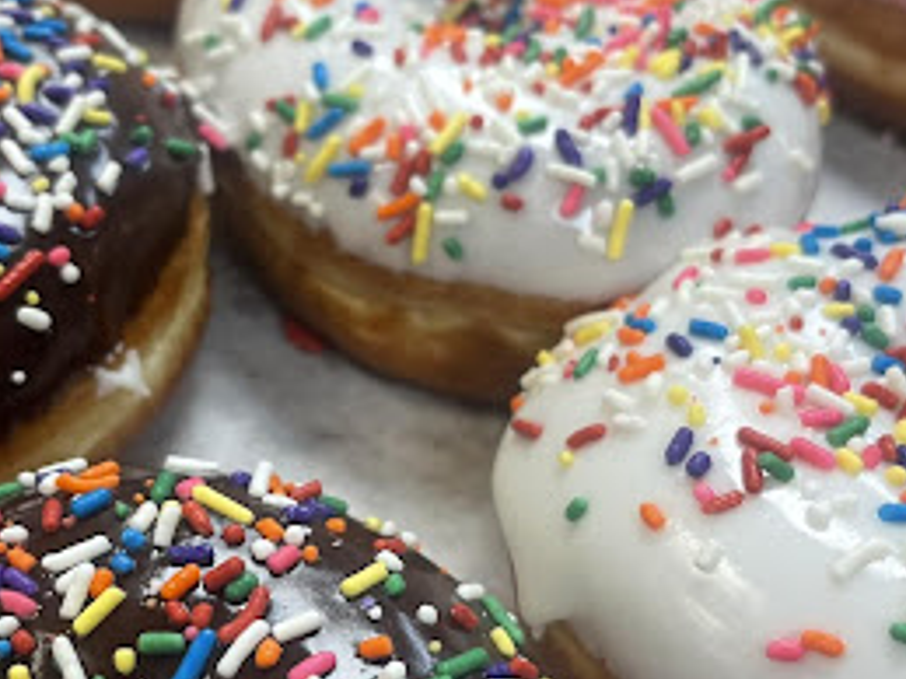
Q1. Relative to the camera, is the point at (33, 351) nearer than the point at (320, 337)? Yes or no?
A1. yes

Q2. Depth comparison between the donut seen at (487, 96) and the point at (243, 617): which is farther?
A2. That would be the donut seen at (487, 96).

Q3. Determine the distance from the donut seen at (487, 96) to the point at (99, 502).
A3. Best guess: 8.6 cm.

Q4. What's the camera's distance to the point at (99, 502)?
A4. The camera is 26.4 cm from the point at (99, 502).

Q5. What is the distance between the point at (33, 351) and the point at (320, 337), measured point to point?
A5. Close to 5.9 cm.

